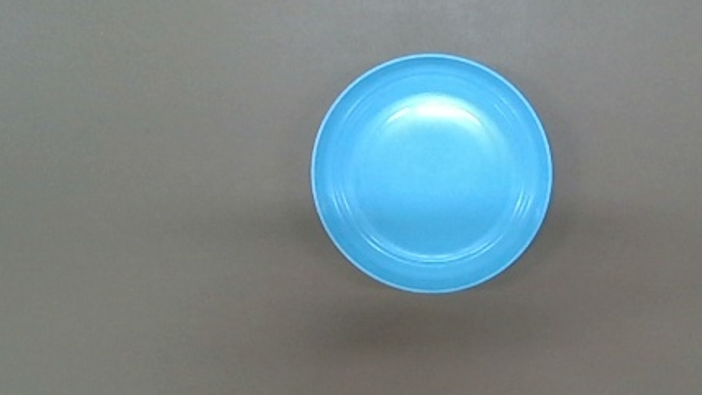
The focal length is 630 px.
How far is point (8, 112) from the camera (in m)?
0.533
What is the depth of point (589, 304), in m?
0.568
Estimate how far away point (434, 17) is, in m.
0.518
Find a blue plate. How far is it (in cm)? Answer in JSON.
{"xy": [431, 174], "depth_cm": 53.9}
